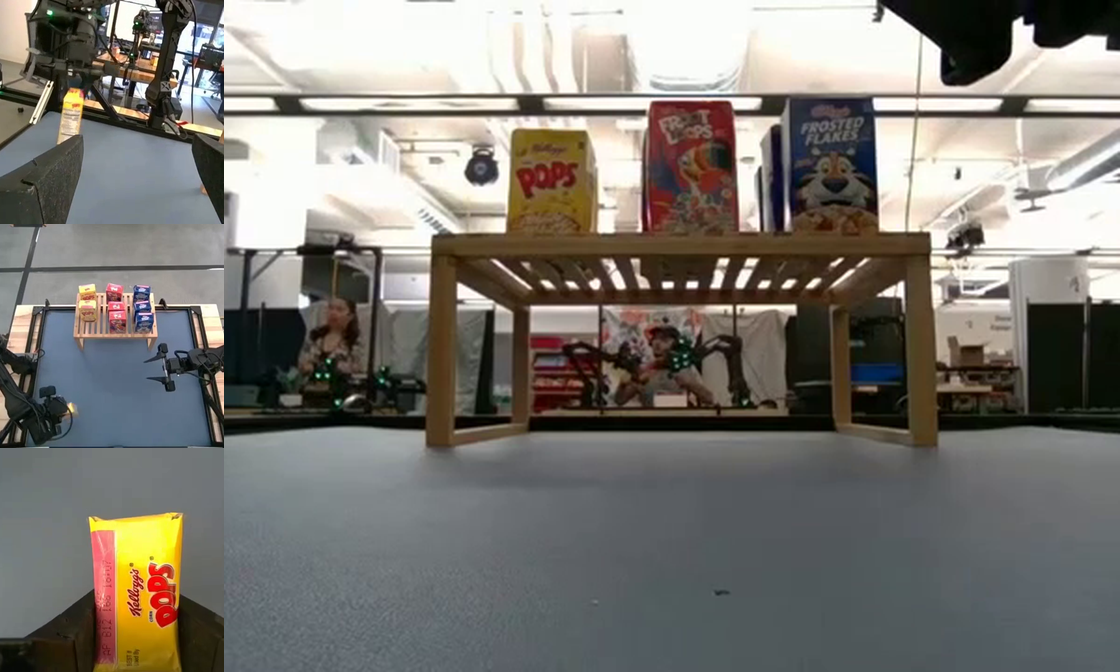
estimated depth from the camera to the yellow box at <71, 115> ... 0.45 m
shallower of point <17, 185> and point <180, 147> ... point <17, 185>
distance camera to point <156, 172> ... 0.50 m
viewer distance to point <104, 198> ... 0.40 m
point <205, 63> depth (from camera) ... 3.79 m
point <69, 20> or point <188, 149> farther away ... point <188, 149>
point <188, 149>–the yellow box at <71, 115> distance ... 0.40 m
